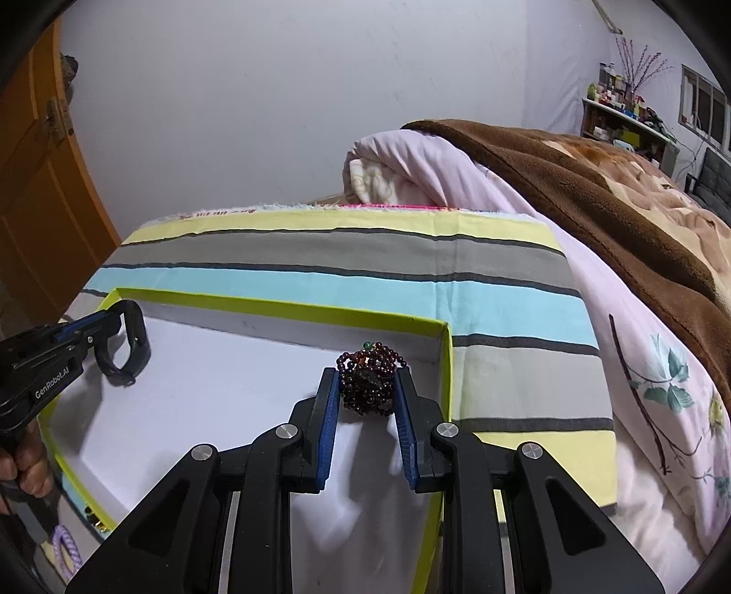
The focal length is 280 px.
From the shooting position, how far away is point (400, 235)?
0.752 ft

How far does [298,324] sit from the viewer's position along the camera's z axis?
15.4 cm

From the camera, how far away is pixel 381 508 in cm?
10.1

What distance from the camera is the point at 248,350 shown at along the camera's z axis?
0.17 meters

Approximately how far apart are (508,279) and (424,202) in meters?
0.27

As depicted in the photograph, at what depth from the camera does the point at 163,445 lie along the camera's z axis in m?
0.12

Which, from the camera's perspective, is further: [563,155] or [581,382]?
[563,155]

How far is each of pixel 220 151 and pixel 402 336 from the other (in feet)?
3.80

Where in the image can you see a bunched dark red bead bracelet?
(367, 381)

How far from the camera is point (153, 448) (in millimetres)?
119

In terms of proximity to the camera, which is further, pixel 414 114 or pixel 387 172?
pixel 414 114

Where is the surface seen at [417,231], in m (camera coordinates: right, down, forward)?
(0.046, -0.063, 0.230)

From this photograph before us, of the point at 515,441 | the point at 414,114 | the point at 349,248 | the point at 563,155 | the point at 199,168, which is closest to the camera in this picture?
the point at 515,441

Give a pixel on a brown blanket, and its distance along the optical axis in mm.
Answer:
[571,173], 325 mm

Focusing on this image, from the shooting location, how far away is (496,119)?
1.12 meters

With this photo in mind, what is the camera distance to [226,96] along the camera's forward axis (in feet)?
2.47

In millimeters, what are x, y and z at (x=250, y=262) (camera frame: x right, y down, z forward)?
(-98, -38, 228)

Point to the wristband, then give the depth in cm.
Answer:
(134, 342), 14.9 cm

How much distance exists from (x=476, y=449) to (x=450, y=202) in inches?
14.03

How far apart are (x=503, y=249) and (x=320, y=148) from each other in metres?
1.08

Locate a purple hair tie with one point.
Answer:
[63, 546]
